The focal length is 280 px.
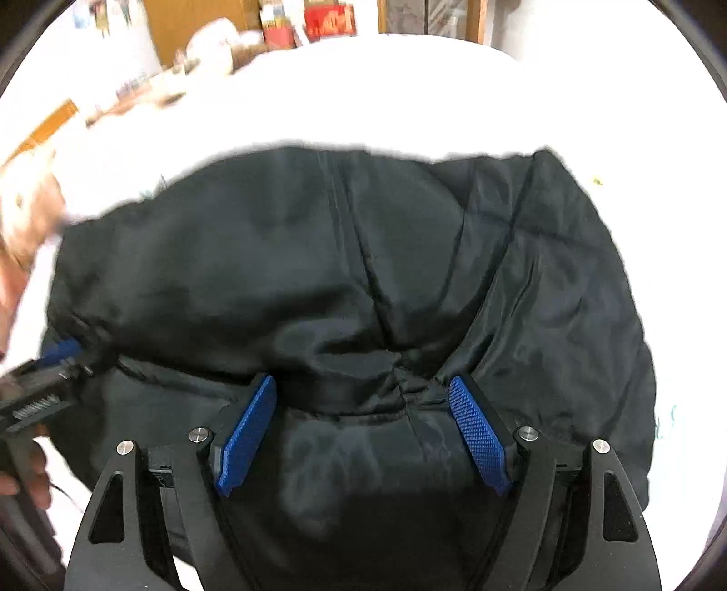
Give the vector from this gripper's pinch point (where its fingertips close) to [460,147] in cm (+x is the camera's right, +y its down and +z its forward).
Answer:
(11.9, -22.5, 15.1)

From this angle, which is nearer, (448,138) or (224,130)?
(448,138)

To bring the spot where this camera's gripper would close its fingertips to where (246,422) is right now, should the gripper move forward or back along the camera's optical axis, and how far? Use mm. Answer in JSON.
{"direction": "back", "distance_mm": 49}

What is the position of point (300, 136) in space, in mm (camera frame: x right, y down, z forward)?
(-83, -235, 332)

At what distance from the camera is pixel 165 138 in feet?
1.337

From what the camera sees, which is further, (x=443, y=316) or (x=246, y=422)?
(x=443, y=316)

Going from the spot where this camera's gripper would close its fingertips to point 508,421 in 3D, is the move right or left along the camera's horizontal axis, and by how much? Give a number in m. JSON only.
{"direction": "right", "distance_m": 0.048}

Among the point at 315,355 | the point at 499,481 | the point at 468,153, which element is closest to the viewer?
the point at 499,481

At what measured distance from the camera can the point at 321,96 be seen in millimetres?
392

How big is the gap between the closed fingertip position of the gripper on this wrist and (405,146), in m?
0.289

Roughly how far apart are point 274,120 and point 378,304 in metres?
0.415

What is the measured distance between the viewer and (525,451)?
63mm

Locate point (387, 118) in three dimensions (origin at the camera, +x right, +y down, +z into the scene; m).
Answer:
(0.038, -0.262, 0.329)

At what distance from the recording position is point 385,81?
0.403m

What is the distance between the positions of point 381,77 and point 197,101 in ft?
1.578

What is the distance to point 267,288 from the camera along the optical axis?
4.42 inches

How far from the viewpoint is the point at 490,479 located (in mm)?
67

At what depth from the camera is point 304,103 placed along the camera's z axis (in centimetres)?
38.5

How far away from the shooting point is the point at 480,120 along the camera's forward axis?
0.297m

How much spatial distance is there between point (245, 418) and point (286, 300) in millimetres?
51

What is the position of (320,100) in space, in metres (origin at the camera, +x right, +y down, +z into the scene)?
(-0.068, -0.353, 0.384)

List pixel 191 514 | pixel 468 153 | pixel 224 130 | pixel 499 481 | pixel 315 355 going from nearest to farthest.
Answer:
pixel 191 514 → pixel 499 481 → pixel 315 355 → pixel 468 153 → pixel 224 130

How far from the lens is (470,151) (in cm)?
27.5

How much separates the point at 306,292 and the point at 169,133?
0.616 metres

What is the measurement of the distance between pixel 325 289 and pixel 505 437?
0.286ft

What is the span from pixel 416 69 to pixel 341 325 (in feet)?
2.063

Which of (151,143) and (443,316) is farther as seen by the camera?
(151,143)
